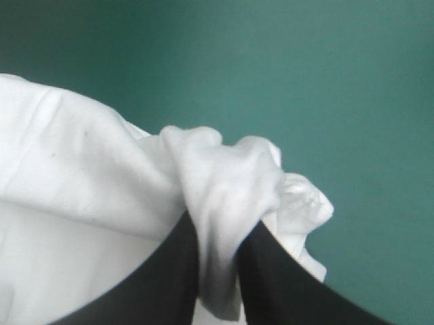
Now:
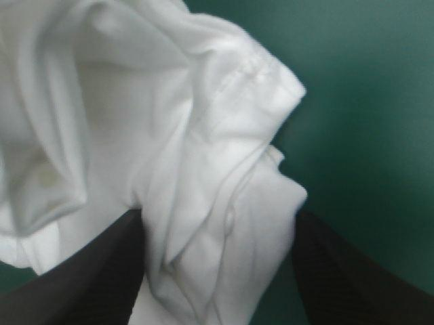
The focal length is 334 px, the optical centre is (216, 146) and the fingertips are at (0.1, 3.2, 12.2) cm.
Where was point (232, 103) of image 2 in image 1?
[291, 216]
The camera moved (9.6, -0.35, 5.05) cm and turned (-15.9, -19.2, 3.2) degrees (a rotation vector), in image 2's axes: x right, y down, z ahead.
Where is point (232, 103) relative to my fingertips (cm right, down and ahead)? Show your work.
In image 1: (291, 216)
Lens distortion: small
With the camera's turn undone = (291, 216) rotated by (15.9, 19.2, -3.2) degrees = (423, 116)
Shift in x = 423 − 232 = 191 px
Pixels from centre = 423 − 216 = 207 px
Depth = (focal length × move right − pixels from centre × move ahead) ÷ shift = (334 × 9.6 − 207 × 5.05) ÷ 191 = (3206.4 − 1045.35) ÷ 191 = 2161.05 ÷ 191 = 11.3 cm
Right of the camera = (x − centre x) × depth ÷ focal length = (232 − 216) × 11.3 ÷ 334 = 0.5 cm
Down from the camera = (y − centre y) × depth ÷ focal length = (103 − 146) × 11.3 ÷ 334 = -1.5 cm
From the fingertips = (right, down, depth) − fingertips = (0.5, -1.5, 11.3) − (0.1, 3.2, 12.2) = (0.4, -4.7, -0.9) cm
Between the fingers? no
